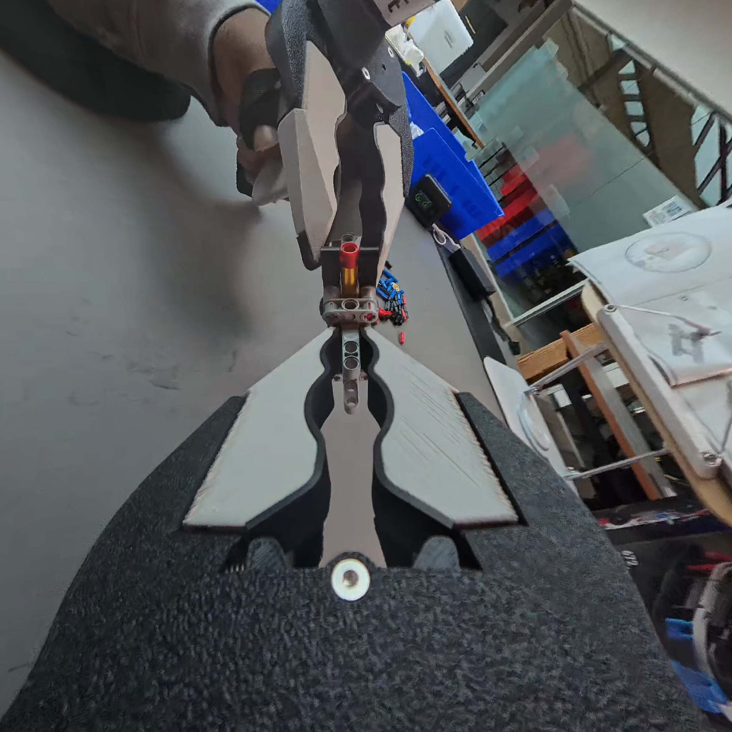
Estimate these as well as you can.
Quick one: depth of the surface at (253, 374)? Say it as you would aloud. Answer: one hundred ninety-nine millimetres
Quick one: depth of the surface at (235, 363)? Say it as you would aloud. Answer: one hundred ninety-four millimetres
Quick one: depth of the surface at (472, 533)? Say it as you would aloud. Answer: sixty-three millimetres
Quick one: depth of the surface at (532, 177)? Say it as you would aloud. Answer: four thousand five hundred ninety-five millimetres
